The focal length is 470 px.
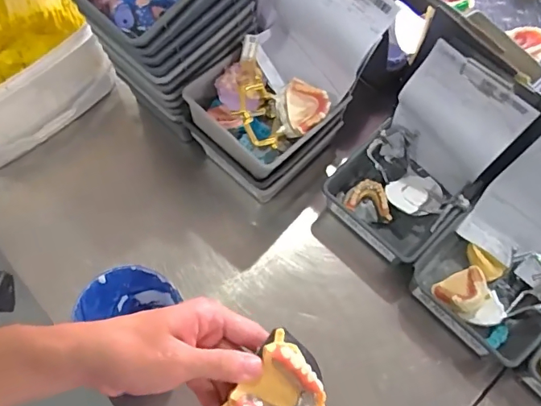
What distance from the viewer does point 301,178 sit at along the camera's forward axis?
0.736 m

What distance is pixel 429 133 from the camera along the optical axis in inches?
25.96

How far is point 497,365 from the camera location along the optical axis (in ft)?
1.969

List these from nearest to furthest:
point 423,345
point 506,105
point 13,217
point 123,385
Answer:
point 123,385 < point 506,105 < point 423,345 < point 13,217

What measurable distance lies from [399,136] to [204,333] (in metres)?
0.471

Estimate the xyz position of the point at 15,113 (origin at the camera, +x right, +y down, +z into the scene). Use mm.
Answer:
(-339, -118, 630)

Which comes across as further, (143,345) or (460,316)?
(460,316)

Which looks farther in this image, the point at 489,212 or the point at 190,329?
the point at 489,212

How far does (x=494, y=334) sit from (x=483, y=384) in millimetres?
64

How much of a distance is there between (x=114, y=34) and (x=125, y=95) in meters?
0.272

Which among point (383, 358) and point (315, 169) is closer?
point (383, 358)

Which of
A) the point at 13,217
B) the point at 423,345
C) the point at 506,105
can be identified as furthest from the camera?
the point at 13,217

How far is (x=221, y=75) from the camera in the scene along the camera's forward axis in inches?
24.04

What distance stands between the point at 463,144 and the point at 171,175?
424 millimetres

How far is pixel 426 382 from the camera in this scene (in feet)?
1.960

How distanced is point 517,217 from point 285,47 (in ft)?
1.261

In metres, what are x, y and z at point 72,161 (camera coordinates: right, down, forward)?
(-0.307, -0.064, 0.733)

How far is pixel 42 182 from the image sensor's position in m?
0.719

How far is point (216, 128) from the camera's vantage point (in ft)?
1.944

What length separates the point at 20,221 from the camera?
0.729 metres

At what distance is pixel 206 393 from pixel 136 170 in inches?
17.97

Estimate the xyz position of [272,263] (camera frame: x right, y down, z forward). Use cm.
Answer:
(0.3, 8.4, 66.4)

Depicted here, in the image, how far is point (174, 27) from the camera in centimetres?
51.5
